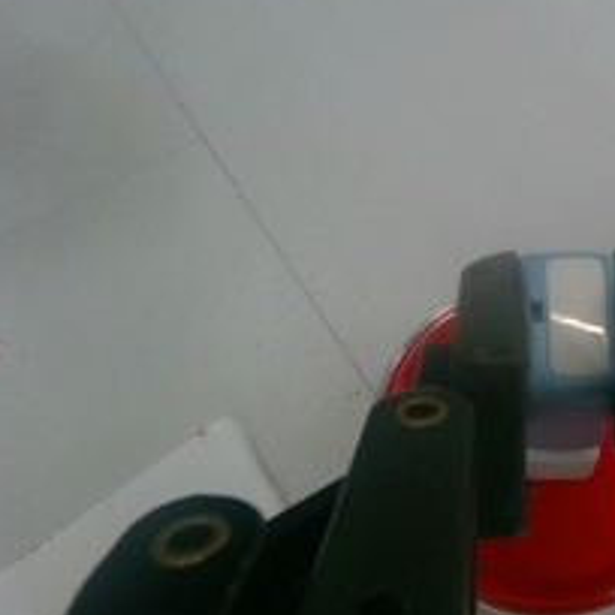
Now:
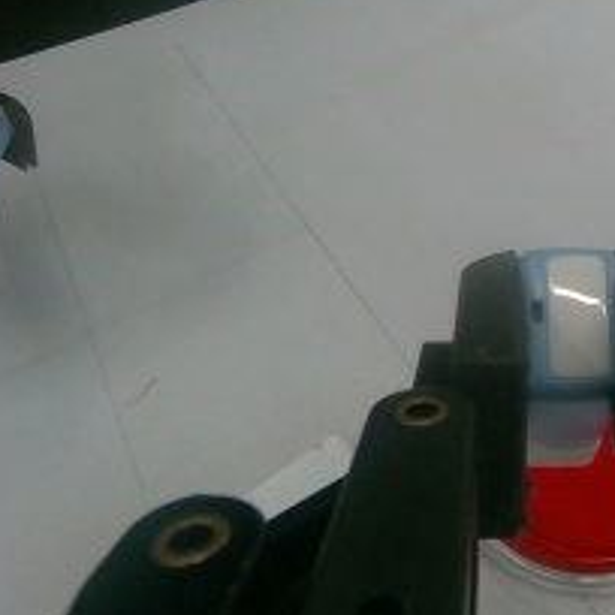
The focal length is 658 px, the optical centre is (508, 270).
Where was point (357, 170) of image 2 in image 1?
[268, 65]
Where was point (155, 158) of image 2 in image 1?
[9, 47]
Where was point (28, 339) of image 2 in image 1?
out of view
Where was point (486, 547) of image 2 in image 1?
hidden
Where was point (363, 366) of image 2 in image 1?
[266, 323]
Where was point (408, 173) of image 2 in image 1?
[333, 70]
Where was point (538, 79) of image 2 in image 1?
out of view
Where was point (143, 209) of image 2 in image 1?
out of view
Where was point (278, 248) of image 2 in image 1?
[164, 167]
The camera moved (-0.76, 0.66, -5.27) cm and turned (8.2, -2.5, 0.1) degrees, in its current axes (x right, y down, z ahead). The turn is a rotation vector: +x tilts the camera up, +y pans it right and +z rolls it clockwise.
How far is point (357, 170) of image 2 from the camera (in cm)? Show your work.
Match in image 1: (268, 65)
Lens distortion: small
Corrected for the turn = (268, 65) rotated by (-8.2, 2.5, -0.1) degrees = (307, 167)
Disparity in x = 307 - 357 = -50 px
Pixels from centre = 307 - 508 = -201 px
Depth = (focal length * move right - pixels from centre * move ahead) / disparity = (658 * (-0.76) - (-201) * (-5.27)) / (-50) = (-500.08 - 1059.27) / (-50) = -1559.35 / (-50) = 31.2 cm
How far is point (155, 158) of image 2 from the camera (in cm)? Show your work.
Match in image 1: (9, 47)
Lens distortion: small
Corrected for the turn = (9, 47) rotated by (-8.2, 2.5, -0.1) degrees = (69, 154)
Disparity in x = 69 - 155 = -86 px
Pixels from centre = 69 - 508 = -439 px
Depth = (focal length * move right - pixels from centre * move ahead) / disparity = (658 * (-0.76) - (-439) * (-5.27)) / (-86) = (-500.08 - 2313.53) / (-86) = -2813.61 / (-86) = 32.7 cm
